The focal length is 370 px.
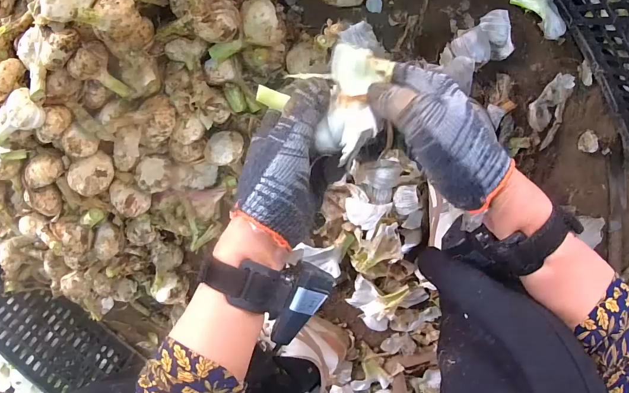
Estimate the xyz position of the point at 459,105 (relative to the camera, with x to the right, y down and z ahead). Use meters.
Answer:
(0.094, -0.057, 0.215)

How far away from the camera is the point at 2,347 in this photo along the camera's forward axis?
0.439 metres

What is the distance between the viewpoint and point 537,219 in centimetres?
21.2

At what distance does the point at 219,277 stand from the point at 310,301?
3.12 inches

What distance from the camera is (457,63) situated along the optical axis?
368 millimetres

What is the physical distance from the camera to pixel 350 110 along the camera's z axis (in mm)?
258

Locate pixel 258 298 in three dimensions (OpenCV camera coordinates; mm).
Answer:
(-40, 75, 260)

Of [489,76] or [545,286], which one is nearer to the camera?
[545,286]

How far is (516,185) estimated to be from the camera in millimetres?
215

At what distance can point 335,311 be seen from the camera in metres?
0.579

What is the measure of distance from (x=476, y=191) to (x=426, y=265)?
0.107 meters

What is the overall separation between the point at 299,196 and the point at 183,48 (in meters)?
0.221

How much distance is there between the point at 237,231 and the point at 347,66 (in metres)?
0.144

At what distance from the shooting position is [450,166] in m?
0.216

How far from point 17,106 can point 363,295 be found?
20.32 inches

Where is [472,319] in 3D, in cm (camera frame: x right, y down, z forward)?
(11.8, 8.8, 23.8)

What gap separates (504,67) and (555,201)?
21.5 cm

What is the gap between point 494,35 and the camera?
14.32 inches

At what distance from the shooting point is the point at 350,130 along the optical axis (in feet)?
0.845
